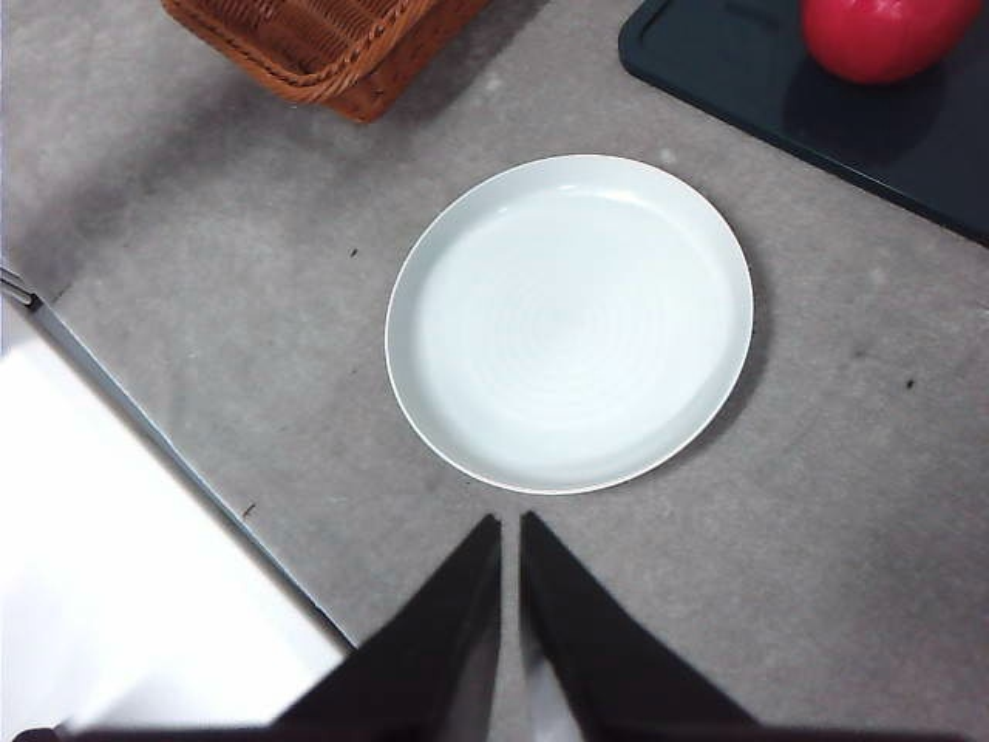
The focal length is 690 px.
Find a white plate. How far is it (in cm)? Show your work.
Pixel: (567, 328)
Endpoints: (402, 408), (736, 240)
Apparent size = sqrt((736 - 402)**2 + (408 - 240)**2) = 374 px
True size ~ 18.5 cm
Distance from the camera = focal length * true size / apparent size = 690 * 18.5 / 374 = 34.1 cm
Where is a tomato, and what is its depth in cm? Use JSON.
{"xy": [870, 42], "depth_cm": 32.2}
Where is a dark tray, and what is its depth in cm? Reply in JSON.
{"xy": [907, 139], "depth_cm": 34.7}
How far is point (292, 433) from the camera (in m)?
0.385
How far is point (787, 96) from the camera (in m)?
0.373
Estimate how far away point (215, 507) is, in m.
0.383
